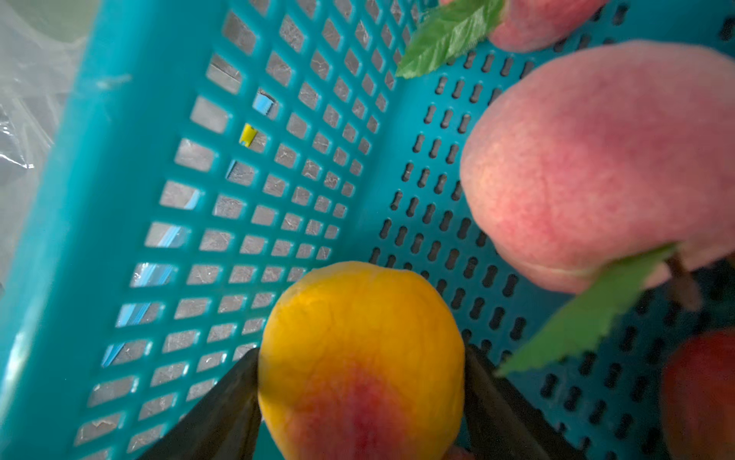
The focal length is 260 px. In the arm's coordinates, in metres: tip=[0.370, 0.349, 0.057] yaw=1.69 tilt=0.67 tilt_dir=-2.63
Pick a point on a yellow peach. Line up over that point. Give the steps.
Yellow peach: at (358, 318)
Spot straight below the gripper: (363, 369)
Offset right in the picture ≈ 0.005 m
Offset up in the picture ≈ 0.022 m
Picture right, in the arm's axes = (cos(yaw), sin(yaw)) = (cos(1.69), sin(1.69)) = (-0.119, 0.993)
Picture up, in the arm's axes = (-sin(yaw), cos(yaw)) = (-0.993, -0.119)
Move = offset right × picture right + offset up × picture up = 0.005 × (-0.119, 0.993) + 0.022 × (-0.993, -0.119) = (-0.022, 0.002) m
Target = tip + move = (0.370, 0.349) + (-0.022, 0.002) = (0.348, 0.351) m
Distance to move = √((-0.022)² + 0.002²) = 0.022 m
Lined up before the move (within 0.02 m)? 0.022 ≥ 0.02, so no
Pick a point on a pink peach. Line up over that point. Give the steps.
Pink peach: at (596, 159)
Spot straight below the gripper: (363, 369)
Offset right in the picture ≈ 0.061 m
Offset up in the picture ≈ 0.057 m
Picture right, in the arm's axes = (cos(yaw), sin(yaw)) = (cos(1.69), sin(1.69)) = (-0.119, 0.993)
Picture up, in the arm's axes = (-sin(yaw), cos(yaw)) = (-0.993, -0.119)
Move = offset right × picture right + offset up × picture up = 0.061 × (-0.119, 0.993) + 0.057 × (-0.993, -0.119) = (-0.064, 0.054) m
Target = tip + move = (0.370, 0.349) + (-0.064, 0.054) = (0.306, 0.403) m
Distance to move = √((-0.064)² + 0.054²) = 0.084 m
Lined up before the move (within 0.02 m)? 0.084 ≥ 0.02, so no
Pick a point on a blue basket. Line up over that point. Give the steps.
Blue basket: at (119, 119)
Spot straight below the gripper: (363, 369)
Offset right in the picture ≈ -0.036 m
Offset up in the picture ≈ 0.065 m
Picture right, in the arm's axes = (cos(yaw), sin(yaw)) = (cos(1.69), sin(1.69)) = (-0.119, 0.993)
Picture up, in the arm's axes = (-sin(yaw), cos(yaw)) = (-0.993, -0.119)
Move = offset right × picture right + offset up × picture up = -0.036 × (-0.119, 0.993) + 0.065 × (-0.993, -0.119) = (-0.060, -0.043) m
Target = tip + move = (0.370, 0.349) + (-0.060, -0.043) = (0.310, 0.306) m
Distance to move = √((-0.060)² + (-0.043)²) = 0.074 m
Lined up before the move (within 0.02 m)? 0.074 ≥ 0.02, so no
